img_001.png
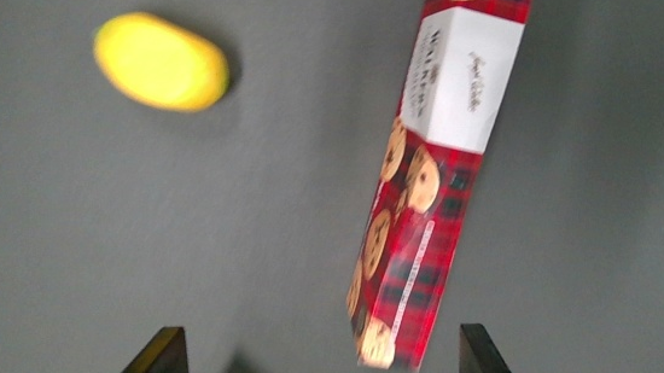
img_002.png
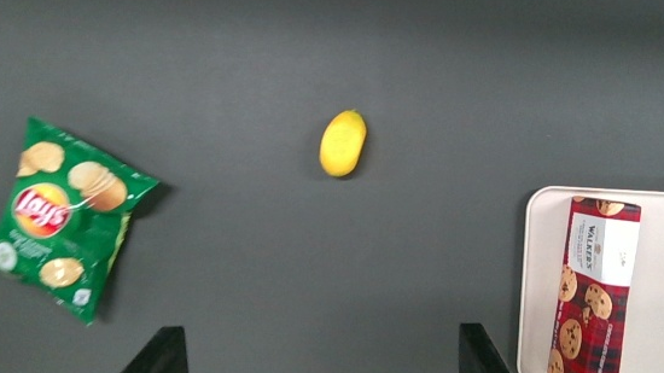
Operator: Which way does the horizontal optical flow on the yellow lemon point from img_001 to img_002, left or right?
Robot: Right.
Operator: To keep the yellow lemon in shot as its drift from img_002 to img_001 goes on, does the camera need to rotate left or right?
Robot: Left.
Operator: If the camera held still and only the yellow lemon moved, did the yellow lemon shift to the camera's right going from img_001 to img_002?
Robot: Yes.
